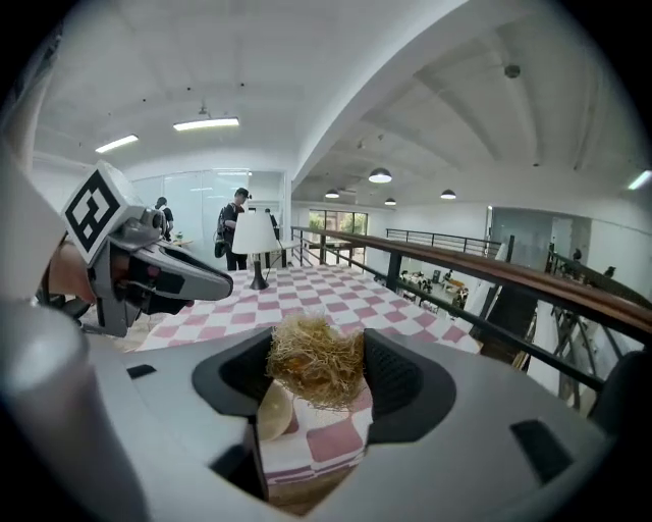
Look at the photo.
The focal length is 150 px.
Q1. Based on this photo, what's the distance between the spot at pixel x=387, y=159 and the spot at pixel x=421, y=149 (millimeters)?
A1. 1138

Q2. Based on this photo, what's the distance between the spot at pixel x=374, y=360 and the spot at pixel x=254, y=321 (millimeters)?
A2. 502

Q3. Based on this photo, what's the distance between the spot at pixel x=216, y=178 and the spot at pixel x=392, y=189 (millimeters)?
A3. 6602

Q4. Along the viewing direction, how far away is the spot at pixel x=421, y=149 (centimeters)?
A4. 342.0

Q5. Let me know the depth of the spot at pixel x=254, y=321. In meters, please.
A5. 0.470

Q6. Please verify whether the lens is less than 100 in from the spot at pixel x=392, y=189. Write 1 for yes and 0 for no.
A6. 0

